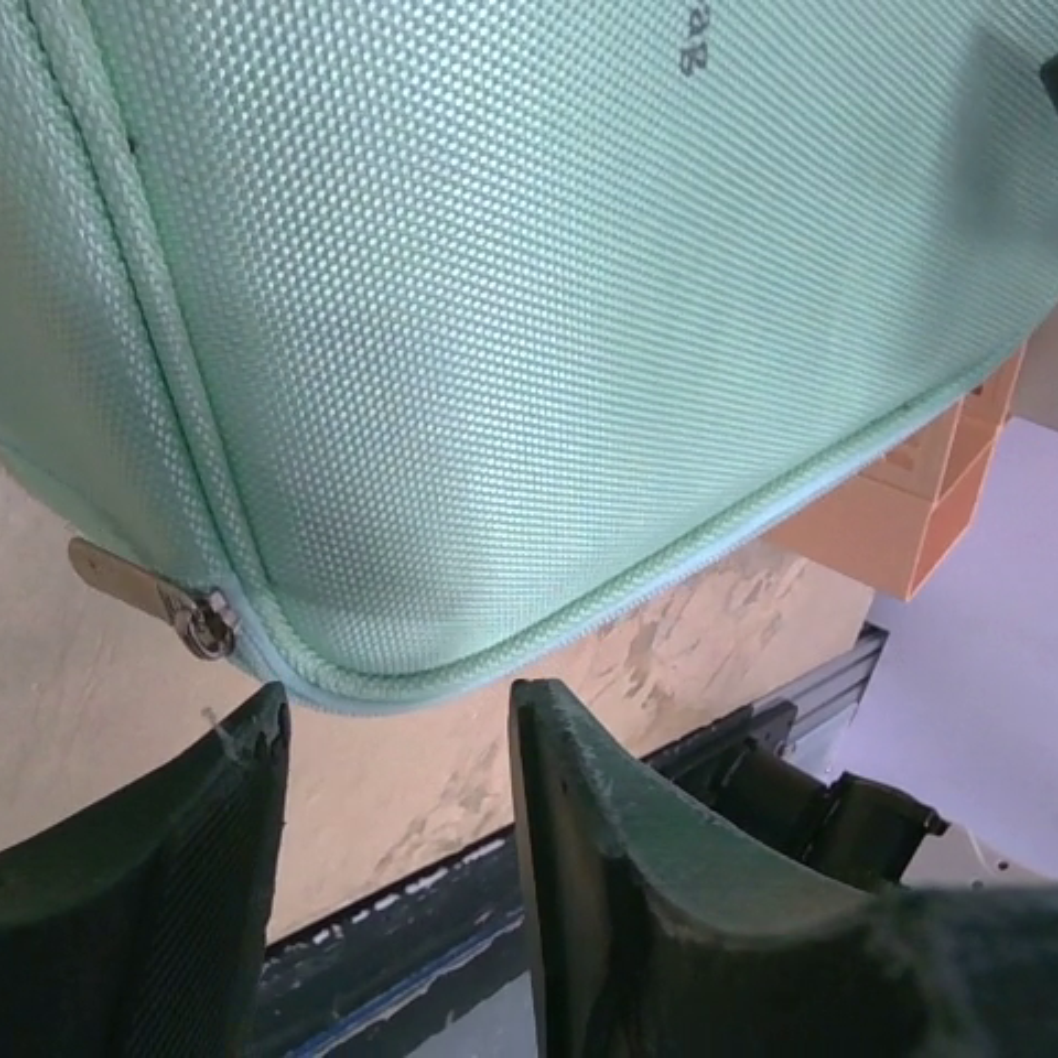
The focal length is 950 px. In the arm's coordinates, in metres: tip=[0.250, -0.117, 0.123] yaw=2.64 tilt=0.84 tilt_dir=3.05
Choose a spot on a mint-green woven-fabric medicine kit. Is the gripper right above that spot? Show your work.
Mint-green woven-fabric medicine kit: at (437, 298)
Going straight down, the gripper lands at: (356, 657)
Error right in the picture ≈ 0.008 m
Error up in the picture ≈ 0.060 m
Picture right, in the arm's axes = (cos(yaw), sin(yaw)) = (cos(2.64), sin(2.64)) = (-0.877, 0.481)
Picture up, in the arm's axes = (-sin(yaw), cos(yaw)) = (-0.481, -0.877)
Move = error right × picture right + error up × picture up = 0.008 × (-0.877, 0.481) + 0.060 × (-0.481, -0.877) = (-0.036, -0.049) m
Target = tip + move = (0.250, -0.117) + (-0.036, -0.049) = (0.214, -0.166) m
Length of the move = √((-0.036)² + (-0.049)²) = 0.061 m
Lined up (within 0.02 m)? 0.061 ≥ 0.02, so no
